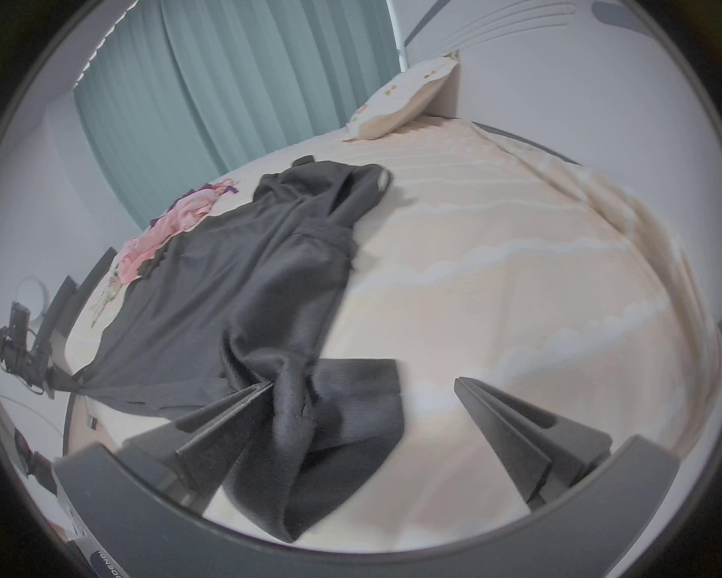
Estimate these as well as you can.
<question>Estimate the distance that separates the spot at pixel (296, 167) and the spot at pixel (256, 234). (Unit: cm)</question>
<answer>Roughly 14.2 cm.</answer>
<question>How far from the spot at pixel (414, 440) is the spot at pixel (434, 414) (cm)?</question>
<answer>Roughly 1.4 cm.</answer>
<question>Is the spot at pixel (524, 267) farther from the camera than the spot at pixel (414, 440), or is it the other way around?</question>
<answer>The spot at pixel (524, 267).</answer>
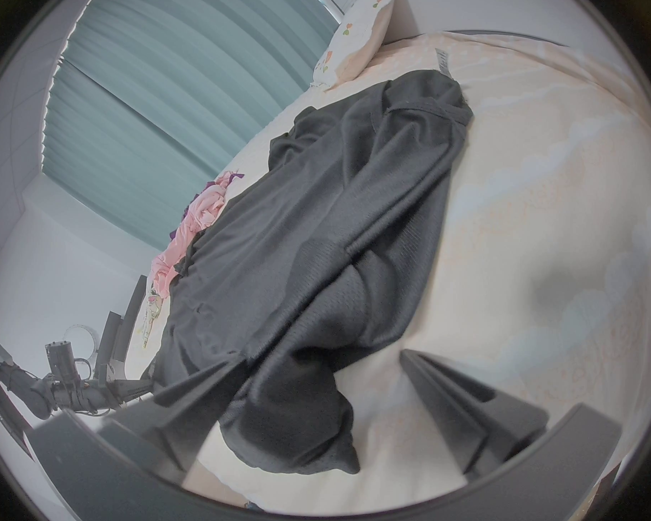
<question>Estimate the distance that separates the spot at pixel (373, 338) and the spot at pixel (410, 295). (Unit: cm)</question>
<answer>Roughly 2.5 cm.</answer>
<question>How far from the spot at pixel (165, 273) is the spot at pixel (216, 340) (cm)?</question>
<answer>Roughly 44.8 cm.</answer>
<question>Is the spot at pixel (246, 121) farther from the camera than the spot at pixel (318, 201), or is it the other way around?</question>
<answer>The spot at pixel (246, 121).</answer>
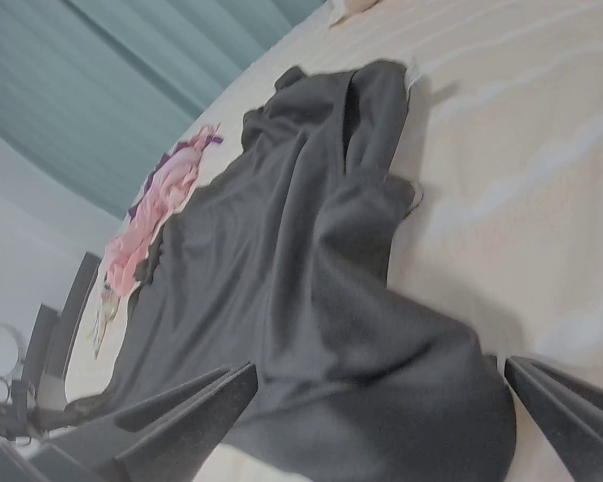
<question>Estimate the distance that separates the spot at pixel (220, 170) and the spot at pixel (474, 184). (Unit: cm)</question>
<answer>Roughly 43.5 cm.</answer>
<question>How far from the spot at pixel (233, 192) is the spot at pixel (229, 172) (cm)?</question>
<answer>Roughly 5.8 cm.</answer>
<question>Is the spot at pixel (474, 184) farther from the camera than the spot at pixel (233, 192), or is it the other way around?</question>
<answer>The spot at pixel (233, 192).</answer>
